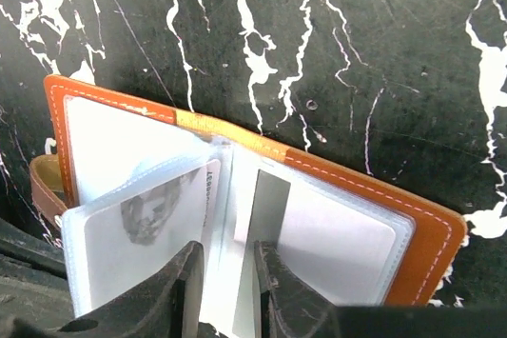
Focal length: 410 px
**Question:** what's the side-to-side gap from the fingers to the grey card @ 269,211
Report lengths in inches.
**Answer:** I'd say 0.6 inches to the right.

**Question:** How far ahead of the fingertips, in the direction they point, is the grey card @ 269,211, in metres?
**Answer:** 0.006 metres in the pointing direction.

